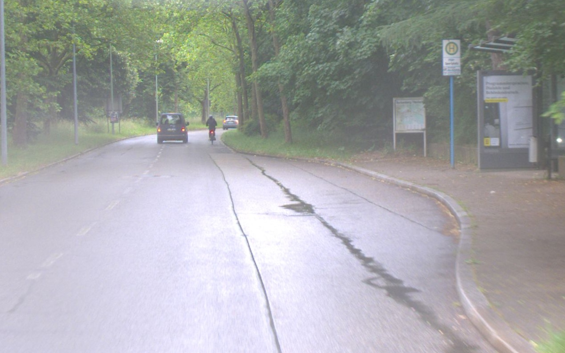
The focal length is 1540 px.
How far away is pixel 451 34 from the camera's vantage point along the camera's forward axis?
4134 centimetres

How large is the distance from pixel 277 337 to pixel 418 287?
3.66 meters

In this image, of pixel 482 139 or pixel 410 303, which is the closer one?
pixel 410 303

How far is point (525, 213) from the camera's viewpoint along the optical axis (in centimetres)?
2278

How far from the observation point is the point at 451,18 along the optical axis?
38205 millimetres

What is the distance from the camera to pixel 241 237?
20.3m

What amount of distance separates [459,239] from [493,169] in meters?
17.0

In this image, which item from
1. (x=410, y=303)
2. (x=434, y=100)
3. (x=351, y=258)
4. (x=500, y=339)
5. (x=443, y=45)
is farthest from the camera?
(x=434, y=100)

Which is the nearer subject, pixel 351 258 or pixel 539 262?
pixel 539 262

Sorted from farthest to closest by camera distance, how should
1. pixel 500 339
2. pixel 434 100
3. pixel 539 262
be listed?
pixel 434 100
pixel 539 262
pixel 500 339

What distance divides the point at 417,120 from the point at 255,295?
1448 inches

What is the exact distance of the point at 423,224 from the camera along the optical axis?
2240cm

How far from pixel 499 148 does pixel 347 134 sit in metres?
26.1

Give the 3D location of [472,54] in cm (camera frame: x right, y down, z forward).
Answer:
(480, -307, 3912)

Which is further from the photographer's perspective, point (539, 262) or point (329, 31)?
point (329, 31)

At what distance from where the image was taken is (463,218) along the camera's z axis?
23.2m

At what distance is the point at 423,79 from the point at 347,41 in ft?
24.0

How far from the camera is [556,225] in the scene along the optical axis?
20.7 metres

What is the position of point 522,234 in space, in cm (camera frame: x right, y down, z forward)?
(297, 72, 1922)

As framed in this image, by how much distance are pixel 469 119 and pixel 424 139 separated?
7687 mm

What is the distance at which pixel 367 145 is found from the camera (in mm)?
54422

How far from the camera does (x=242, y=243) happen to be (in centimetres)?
1920

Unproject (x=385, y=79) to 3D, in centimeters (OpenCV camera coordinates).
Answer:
(346, -322, 5186)
